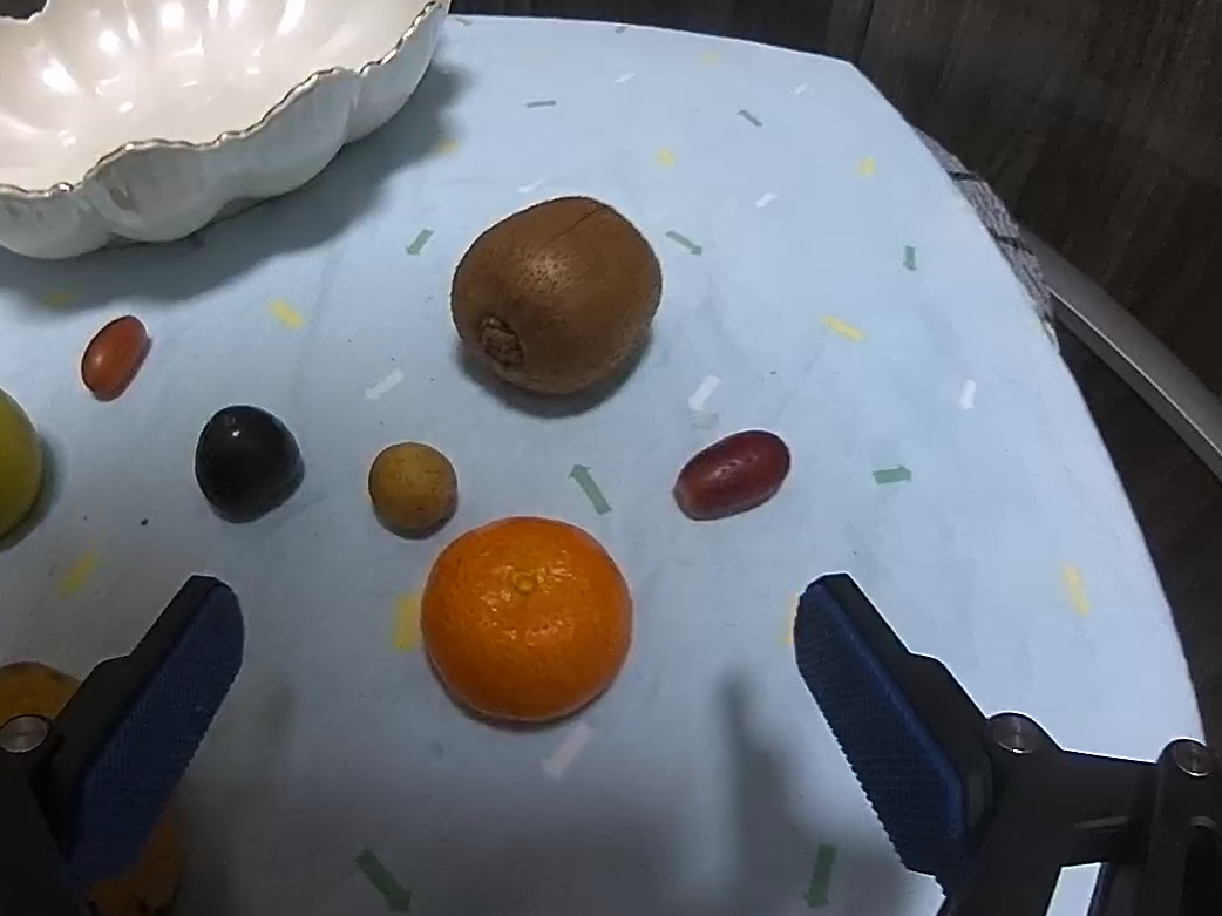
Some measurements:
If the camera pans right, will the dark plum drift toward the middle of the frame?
no
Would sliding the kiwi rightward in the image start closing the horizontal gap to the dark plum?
no
